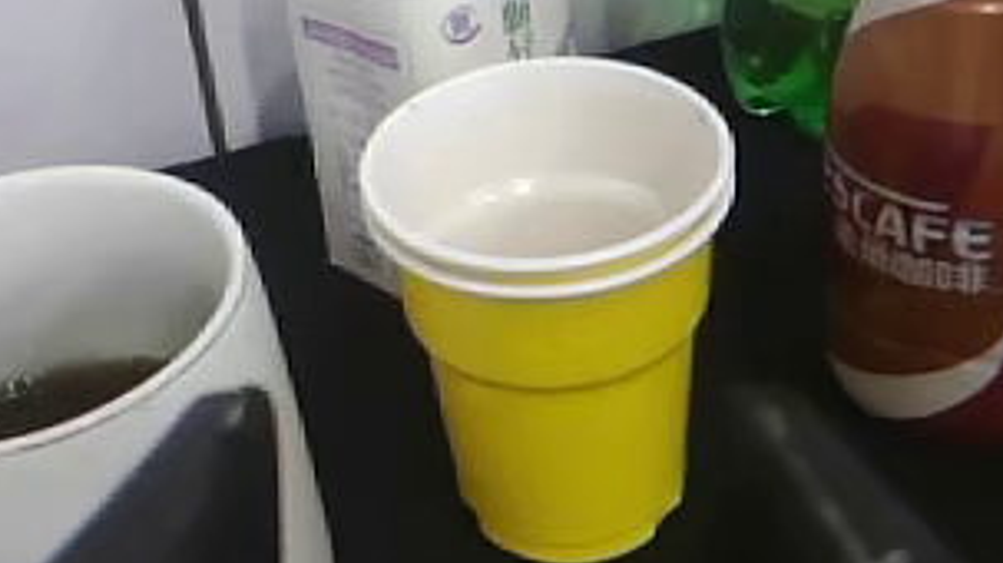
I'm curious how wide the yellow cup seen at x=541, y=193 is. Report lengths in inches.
~2.2 inches.
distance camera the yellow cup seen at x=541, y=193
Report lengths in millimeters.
~339 millimeters.
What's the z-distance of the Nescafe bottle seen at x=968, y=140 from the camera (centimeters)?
~30.7 centimeters.
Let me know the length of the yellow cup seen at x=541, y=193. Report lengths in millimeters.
~95 millimeters.
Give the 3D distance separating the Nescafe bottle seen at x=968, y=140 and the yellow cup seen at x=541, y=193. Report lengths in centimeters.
~8.6 centimeters.
